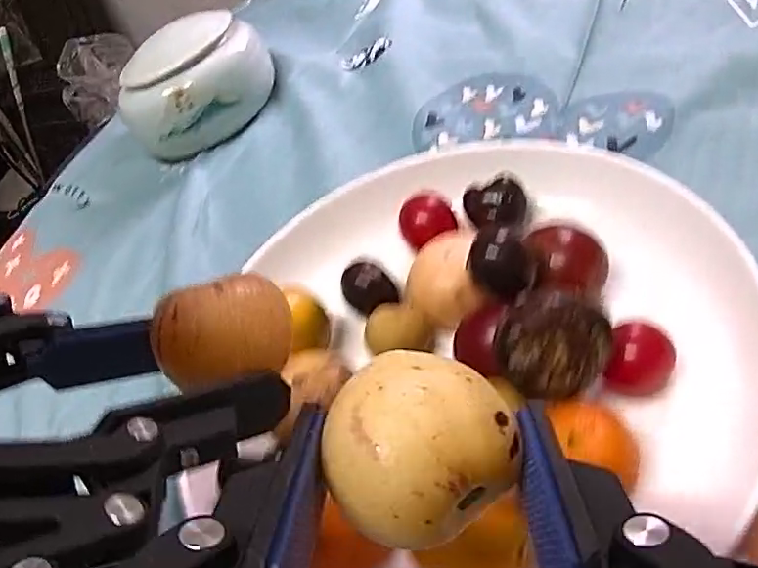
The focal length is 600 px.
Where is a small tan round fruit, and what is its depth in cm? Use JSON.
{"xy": [393, 327], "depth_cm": 25.5}
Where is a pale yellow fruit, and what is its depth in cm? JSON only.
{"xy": [421, 442], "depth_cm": 9.7}
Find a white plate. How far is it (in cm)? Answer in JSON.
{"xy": [681, 270], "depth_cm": 24.8}
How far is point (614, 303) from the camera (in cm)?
25.7
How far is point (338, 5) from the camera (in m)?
0.579
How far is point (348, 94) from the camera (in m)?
0.448
